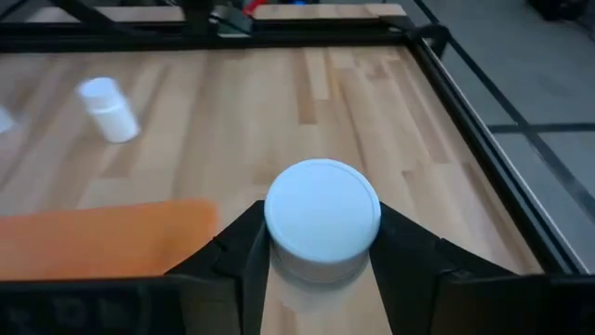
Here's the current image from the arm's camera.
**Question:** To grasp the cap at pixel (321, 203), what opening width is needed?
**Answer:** 3.4 centimeters

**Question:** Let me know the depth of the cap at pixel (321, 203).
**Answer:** 9.2 centimeters

